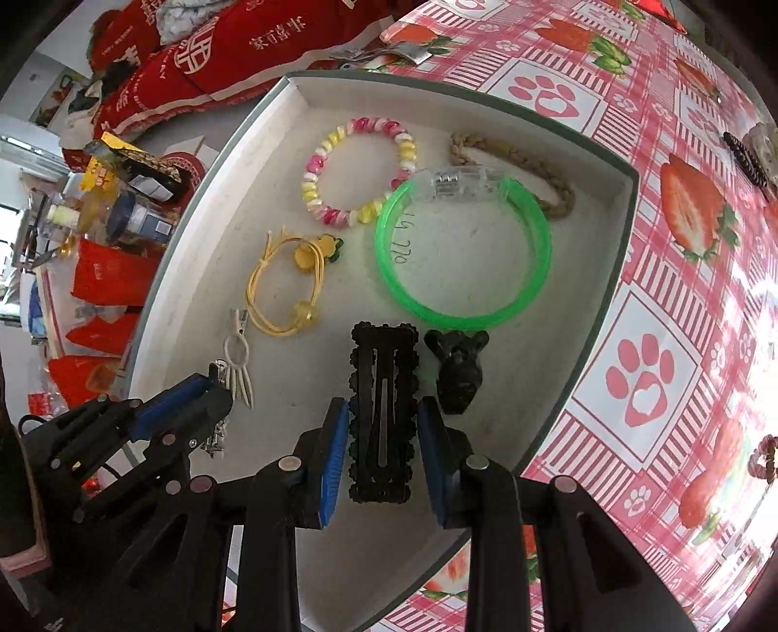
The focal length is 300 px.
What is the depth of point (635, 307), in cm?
10.7
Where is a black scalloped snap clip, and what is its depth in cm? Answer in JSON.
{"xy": [384, 413], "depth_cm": 12.4}
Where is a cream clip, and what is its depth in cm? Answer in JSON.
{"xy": [238, 359], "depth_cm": 15.5}
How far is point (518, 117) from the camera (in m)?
0.100
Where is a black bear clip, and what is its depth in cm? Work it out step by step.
Location: (456, 369)
Edges: (455, 415), (456, 330)
Size in the image = sqrt((456 - 455)**2 + (415 - 330)**2) = 85 px
Real size ~ 3.5 cm
Depth = focal length * real size / size in the image = 300 * 3.5 / 85 = 12.4 cm
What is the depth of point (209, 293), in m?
0.169
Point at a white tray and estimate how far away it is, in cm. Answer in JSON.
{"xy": [607, 234], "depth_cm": 9.9}
